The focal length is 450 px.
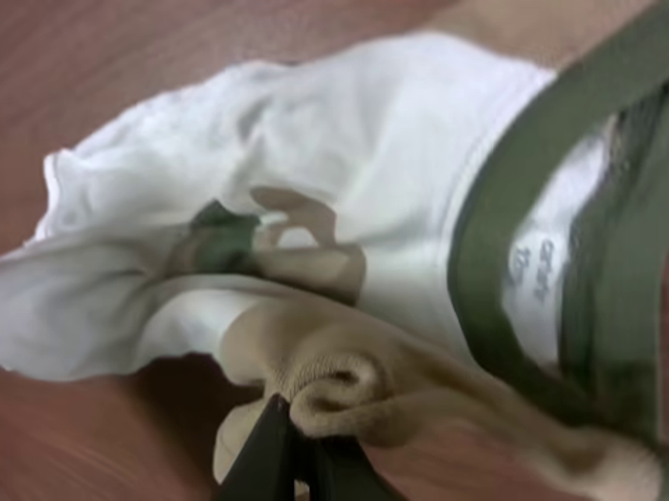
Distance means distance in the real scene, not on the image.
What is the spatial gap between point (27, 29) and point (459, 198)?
0.28 m

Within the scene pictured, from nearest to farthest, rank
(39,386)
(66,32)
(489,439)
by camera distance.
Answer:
(489,439) < (66,32) < (39,386)

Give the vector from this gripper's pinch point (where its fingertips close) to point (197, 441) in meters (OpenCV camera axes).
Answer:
(-0.071, 0.072, 0.151)

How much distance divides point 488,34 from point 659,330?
0.306 feet

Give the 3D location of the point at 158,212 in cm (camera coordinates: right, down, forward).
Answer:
(-8.8, -1.9, 22.0)

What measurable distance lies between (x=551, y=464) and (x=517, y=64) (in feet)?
0.38

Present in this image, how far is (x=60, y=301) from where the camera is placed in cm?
19.8

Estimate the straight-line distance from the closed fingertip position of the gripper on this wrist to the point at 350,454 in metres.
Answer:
0.03

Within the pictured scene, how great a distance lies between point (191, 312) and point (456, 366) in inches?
4.54

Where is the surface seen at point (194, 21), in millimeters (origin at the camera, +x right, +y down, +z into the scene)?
(-61, -99, 191)

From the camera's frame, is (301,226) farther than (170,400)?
No

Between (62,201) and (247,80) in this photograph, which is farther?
(62,201)

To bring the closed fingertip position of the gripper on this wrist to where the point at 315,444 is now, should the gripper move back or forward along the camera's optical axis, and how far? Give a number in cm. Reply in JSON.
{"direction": "back", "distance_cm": 2.3}

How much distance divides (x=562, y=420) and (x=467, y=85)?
0.10 meters

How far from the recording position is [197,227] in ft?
0.68

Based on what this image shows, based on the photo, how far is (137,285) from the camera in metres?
0.21

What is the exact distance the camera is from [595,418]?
134 mm

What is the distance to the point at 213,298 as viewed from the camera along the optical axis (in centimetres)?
19.1

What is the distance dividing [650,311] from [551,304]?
0.02 metres

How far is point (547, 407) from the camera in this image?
0.14 m

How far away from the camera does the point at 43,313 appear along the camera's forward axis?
0.655 feet

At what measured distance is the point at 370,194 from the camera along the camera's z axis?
15.2 centimetres

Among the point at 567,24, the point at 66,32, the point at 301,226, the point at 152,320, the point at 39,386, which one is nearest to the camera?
the point at 567,24

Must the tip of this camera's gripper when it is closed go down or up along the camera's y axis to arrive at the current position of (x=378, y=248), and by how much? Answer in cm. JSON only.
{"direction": "up", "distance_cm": 3.5}

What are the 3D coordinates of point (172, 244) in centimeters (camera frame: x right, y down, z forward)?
(-7.9, -0.3, 21.5)

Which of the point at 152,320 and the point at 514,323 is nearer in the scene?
the point at 514,323

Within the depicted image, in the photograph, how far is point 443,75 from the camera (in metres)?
0.13
